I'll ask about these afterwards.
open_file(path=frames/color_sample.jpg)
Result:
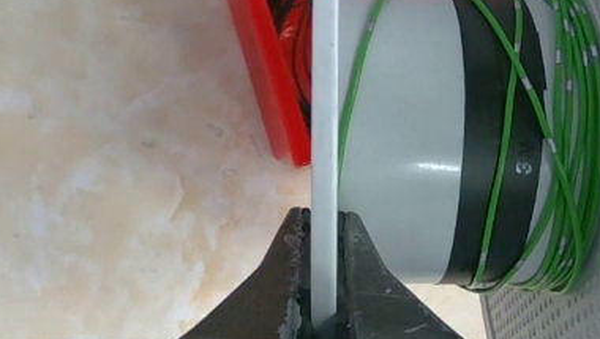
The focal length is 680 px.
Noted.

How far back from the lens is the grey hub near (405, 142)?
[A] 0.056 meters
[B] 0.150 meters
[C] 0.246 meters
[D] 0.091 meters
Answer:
B
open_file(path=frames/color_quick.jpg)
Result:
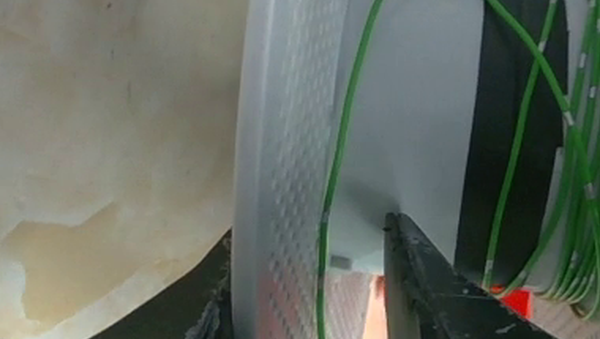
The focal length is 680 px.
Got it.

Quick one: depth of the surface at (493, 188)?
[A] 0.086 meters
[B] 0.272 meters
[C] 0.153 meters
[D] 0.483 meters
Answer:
C
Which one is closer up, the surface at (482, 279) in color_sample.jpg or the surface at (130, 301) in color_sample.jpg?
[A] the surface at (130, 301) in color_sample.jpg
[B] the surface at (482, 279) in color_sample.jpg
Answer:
B
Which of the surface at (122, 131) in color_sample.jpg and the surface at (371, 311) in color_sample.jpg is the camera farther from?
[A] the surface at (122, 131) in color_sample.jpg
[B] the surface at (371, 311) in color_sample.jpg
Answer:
A
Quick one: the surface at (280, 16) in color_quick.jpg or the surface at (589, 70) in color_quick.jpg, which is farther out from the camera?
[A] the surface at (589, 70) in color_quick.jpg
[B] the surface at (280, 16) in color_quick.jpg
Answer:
A
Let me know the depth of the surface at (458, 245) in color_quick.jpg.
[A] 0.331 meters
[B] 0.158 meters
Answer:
B
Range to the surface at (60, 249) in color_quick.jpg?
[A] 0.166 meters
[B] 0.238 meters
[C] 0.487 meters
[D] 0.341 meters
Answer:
A
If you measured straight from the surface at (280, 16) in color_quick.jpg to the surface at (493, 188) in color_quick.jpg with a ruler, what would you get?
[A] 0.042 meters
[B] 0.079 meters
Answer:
B
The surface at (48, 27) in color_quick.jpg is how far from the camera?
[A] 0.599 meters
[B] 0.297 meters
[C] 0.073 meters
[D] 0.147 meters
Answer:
D
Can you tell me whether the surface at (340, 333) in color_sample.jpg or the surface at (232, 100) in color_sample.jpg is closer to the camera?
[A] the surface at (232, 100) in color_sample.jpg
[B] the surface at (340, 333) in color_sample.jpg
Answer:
B
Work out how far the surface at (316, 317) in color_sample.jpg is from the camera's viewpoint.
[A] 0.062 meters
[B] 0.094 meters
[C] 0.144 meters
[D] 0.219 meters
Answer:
B
